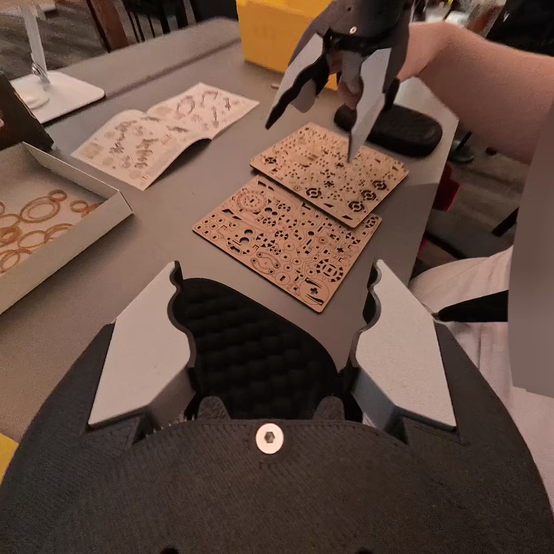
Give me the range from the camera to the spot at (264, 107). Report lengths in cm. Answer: 44.5 cm
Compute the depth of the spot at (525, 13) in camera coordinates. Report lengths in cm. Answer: 120.0 cm
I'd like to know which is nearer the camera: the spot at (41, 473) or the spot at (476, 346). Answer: the spot at (41, 473)
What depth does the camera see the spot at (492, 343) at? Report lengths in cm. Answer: 19.2 cm
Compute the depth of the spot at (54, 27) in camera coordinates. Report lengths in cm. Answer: 252.8 cm
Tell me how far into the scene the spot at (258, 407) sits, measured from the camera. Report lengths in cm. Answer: 17.2 cm
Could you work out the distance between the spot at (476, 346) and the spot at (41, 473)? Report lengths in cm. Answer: 26.2 cm
